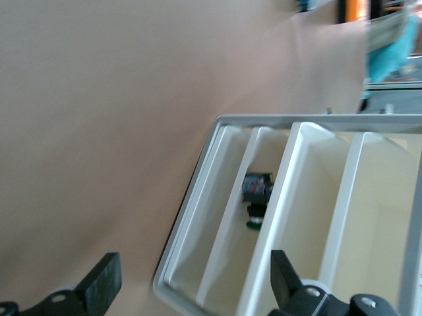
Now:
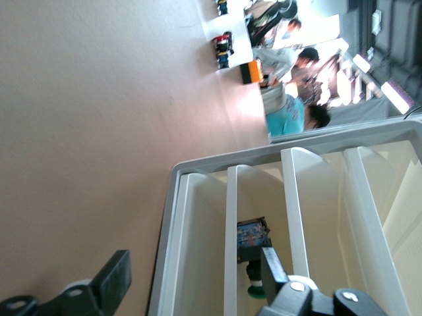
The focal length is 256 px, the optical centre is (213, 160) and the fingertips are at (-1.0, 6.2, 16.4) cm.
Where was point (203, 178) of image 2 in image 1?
[237, 130]
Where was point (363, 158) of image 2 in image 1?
[366, 144]
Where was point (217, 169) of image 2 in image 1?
[249, 126]
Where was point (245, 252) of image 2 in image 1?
[249, 196]
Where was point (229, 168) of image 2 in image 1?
[254, 128]
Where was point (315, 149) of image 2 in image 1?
[329, 126]
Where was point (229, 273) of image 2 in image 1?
[230, 207]
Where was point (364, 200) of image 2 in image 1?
[345, 180]
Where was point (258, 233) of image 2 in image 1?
[259, 185]
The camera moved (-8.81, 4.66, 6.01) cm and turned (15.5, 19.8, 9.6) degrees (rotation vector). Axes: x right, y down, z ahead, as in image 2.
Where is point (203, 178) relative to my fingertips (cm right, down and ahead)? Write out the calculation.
In image 1: (237, 130)
Lens distortion: small
Without the rotation = (237, 130) rotated by (-15.5, -19.8, -9.6) degrees = (147, 204)
Disparity in x = 147 - 203 = -56 px
Pixels from centre = 147 - 213 = -66 px
Depth = (focal length · move right - pixels from centre · move ahead) / disparity = (256 · (-8.81) - (-66) · 6.01) / (-56) = (-2255.36 - (-396.66)) / (-56) = -1858.7 / (-56) = 33.2 cm
Right of the camera = (x - centre x) · depth / focal length = (203 - 213) · 33.2 / 256 = -1.3 cm
Down from the camera = (y - centre y) · depth / focal length = (178 - 160) · 33.2 / 256 = 2.3 cm
Offset = (right, down, depth) - fingertips = (-1.3, 2.3, 33.2) - (-1.0, 6.2, 16.4) = (-0.3, -3.9, 16.8) cm
Between the fingers? no
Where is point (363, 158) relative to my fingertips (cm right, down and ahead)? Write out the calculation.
In image 1: (366, 144)
Lens distortion: small
Without the rotation = (366, 144) rotated by (-15.5, -19.8, -9.6) degrees = (265, 196)
Disparity in x = 265 - 363 = -98 px
Pixels from centre = 265 - 213 = 52 px
Depth = (focal length · move right - pixels from centre · move ahead) / disparity = (256 · (-8.81) - 52 · 6.01) / (-98) = (-2255.36 - 312.52) / (-98) = -2567.88 / (-98) = 26.2 cm
Right of the camera = (x - centre x) · depth / focal length = (363 - 213) · 26.2 / 256 = 15.4 cm
Down from the camera = (y - centre y) · depth / focal length = (158 - 160) · 26.2 / 256 = -0.2 cm
Offset = (right, down, depth) - fingertips = (15.4, -0.2, 26.2) - (-1.0, 6.2, 16.4) = (16.4, -6.4, 9.8) cm
Between the fingers? no
